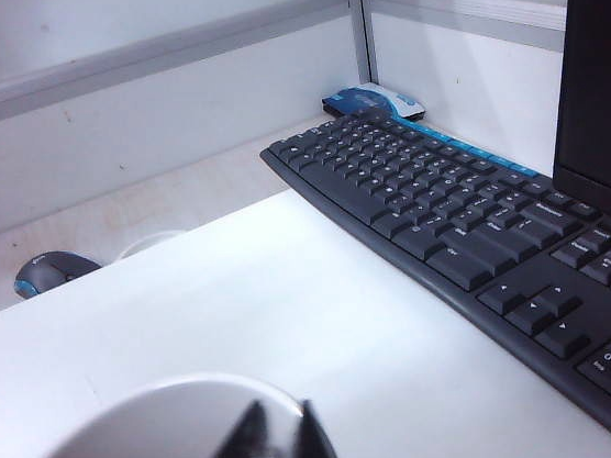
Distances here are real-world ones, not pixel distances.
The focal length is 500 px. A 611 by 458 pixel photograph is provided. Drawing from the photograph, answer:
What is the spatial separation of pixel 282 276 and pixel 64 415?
0.156 m

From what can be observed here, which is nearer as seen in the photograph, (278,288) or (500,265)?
(500,265)

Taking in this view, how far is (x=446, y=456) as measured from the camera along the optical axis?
0.234m

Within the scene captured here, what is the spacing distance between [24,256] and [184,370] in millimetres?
357

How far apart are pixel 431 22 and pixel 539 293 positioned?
1.321 feet

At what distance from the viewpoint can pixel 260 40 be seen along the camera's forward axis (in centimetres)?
65.5

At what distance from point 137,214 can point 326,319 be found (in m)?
0.358

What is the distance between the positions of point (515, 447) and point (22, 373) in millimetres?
298

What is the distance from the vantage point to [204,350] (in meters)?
0.320

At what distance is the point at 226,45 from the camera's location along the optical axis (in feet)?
2.101

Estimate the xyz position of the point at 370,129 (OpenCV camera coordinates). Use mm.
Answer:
(65, -99, 490)

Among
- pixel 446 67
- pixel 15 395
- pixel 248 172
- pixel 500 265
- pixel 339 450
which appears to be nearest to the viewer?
pixel 339 450

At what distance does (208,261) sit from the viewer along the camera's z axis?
1.303 ft

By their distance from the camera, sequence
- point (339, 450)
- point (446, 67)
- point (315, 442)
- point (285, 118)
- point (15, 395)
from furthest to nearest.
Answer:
point (285, 118), point (446, 67), point (15, 395), point (339, 450), point (315, 442)

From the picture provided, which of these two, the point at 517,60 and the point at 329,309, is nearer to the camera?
the point at 329,309

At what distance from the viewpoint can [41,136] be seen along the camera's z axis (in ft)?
1.971

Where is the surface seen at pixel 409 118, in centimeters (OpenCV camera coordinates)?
(13.4, -14.4, 63.7)

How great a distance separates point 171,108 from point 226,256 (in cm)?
32.4

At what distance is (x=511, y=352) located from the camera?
0.257 m

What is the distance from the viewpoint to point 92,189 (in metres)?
0.651

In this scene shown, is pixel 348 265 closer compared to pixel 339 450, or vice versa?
pixel 339 450

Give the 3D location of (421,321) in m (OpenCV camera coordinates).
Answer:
(0.070, 0.056, 0.303)

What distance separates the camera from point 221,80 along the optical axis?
656 millimetres
